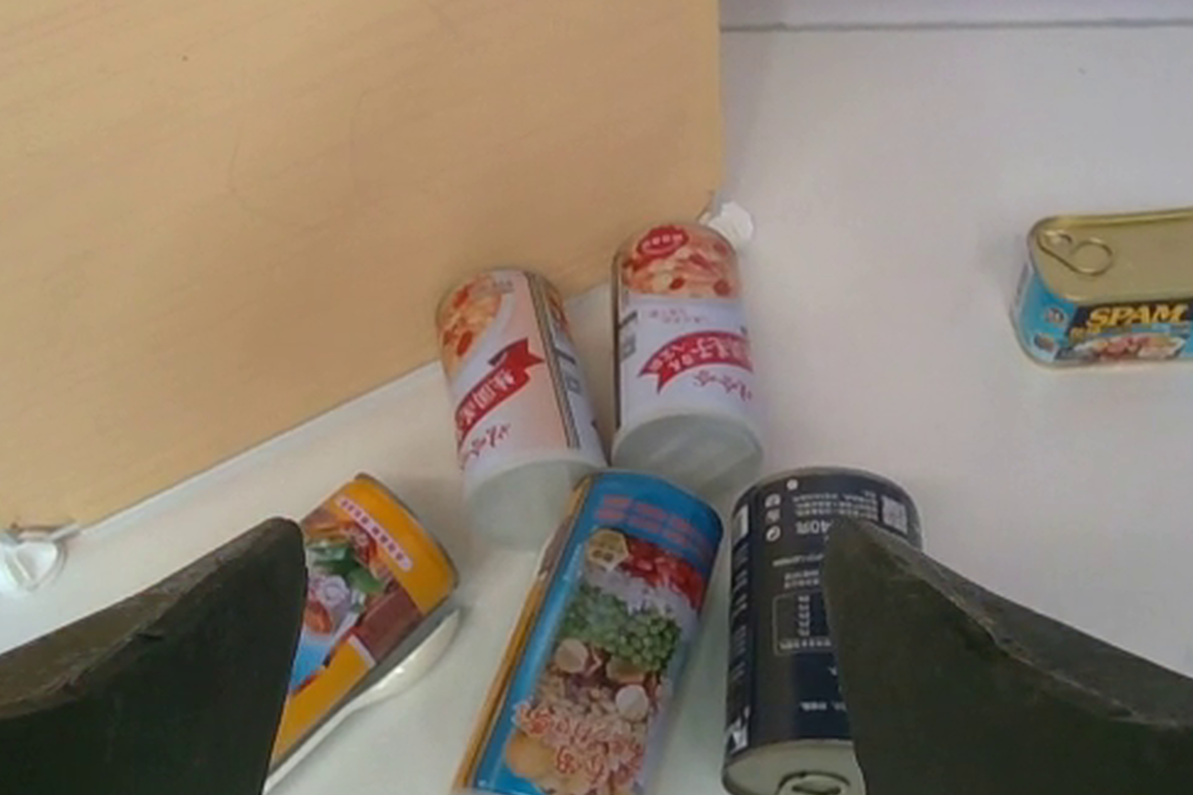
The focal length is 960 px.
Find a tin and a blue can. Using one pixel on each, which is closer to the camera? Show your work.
Tin: at (1155, 284), depth ≈ 42.1 cm
Blue can: at (573, 730), depth ≈ 31.6 cm
Depths: 31.6 < 42.1
Answer: blue can
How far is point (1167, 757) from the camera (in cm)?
6.2
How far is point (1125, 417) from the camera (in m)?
0.437
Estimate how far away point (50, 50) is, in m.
0.316
